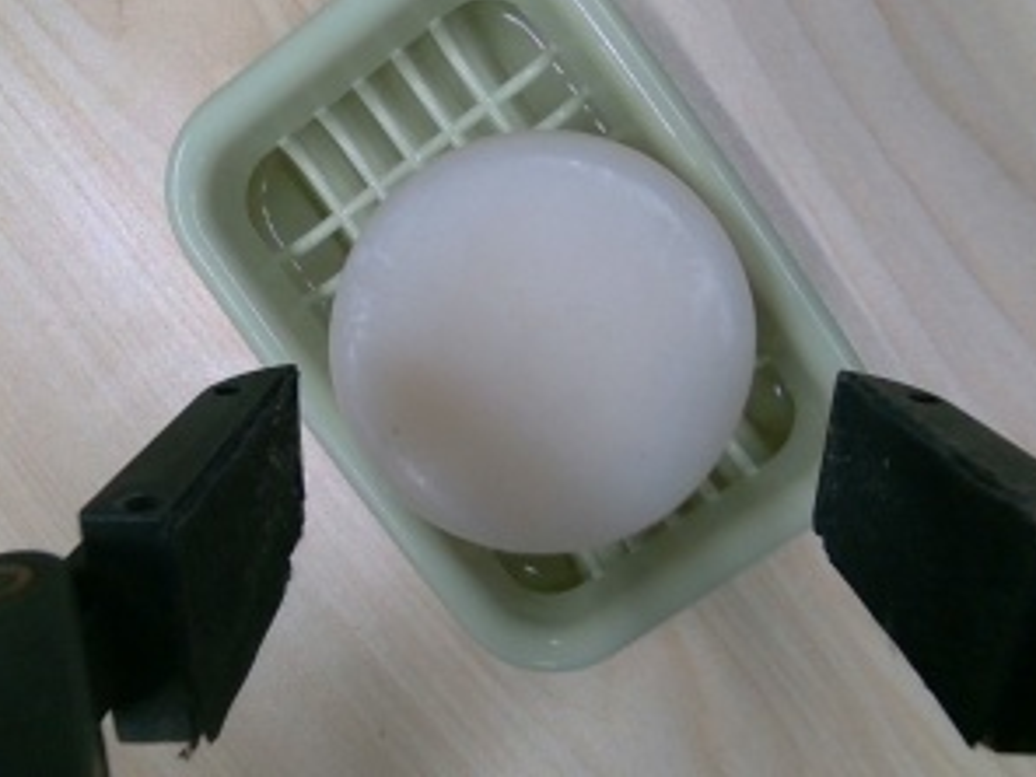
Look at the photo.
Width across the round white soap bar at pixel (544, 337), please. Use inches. That'd be about 2.5 in.
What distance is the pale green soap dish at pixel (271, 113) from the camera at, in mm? About 133 mm.
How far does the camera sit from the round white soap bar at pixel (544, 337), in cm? The camera is 11.2 cm from the round white soap bar at pixel (544, 337).
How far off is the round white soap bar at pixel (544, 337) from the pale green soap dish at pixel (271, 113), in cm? Around 6.5 cm.
